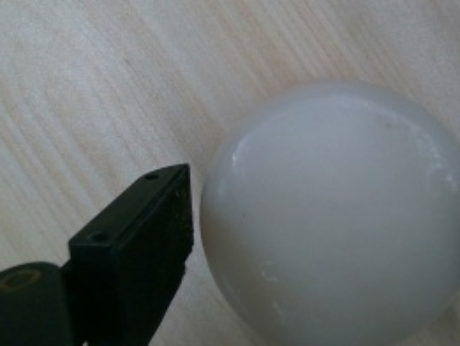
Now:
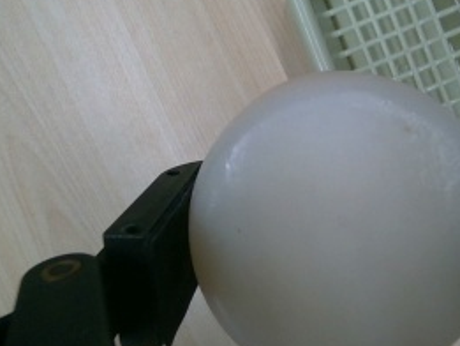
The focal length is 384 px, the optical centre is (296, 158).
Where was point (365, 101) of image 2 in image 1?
moved
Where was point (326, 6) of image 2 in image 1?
out of view
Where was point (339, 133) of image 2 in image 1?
moved
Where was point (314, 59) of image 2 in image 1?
out of view
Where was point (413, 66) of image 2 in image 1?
out of view
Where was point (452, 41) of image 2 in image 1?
out of view
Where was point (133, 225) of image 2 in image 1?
on the gripper
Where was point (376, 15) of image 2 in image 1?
out of view
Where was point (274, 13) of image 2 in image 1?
out of view
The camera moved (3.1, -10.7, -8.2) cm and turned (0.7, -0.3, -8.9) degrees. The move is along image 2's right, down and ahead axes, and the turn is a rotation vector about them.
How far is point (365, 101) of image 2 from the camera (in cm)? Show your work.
Same point in image 1: it moved, so can't triangulate
Depth by eye ≈ 7.2 cm
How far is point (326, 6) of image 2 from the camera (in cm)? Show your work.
Same point in image 1: out of view, so can't triangulate
Depth by eye ≈ 16.9 cm
